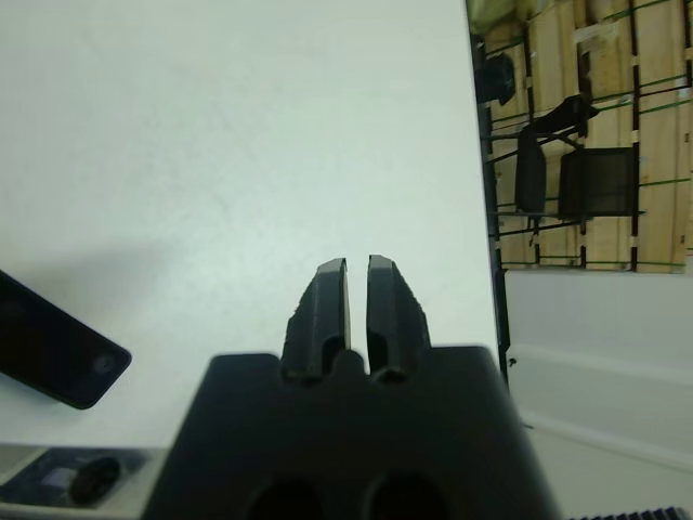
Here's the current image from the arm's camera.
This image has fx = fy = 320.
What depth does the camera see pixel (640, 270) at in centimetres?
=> approx. 202.6 cm
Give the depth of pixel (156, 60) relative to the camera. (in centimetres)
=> approx. 15.3 cm
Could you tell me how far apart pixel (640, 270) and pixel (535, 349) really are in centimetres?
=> approx. 86.7 cm
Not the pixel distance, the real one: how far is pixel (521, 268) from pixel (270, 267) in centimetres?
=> approx. 258.4 cm
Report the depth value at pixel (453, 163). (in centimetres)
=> approx. 38.7 cm
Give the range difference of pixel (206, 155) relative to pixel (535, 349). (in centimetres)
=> approx. -230.6 cm
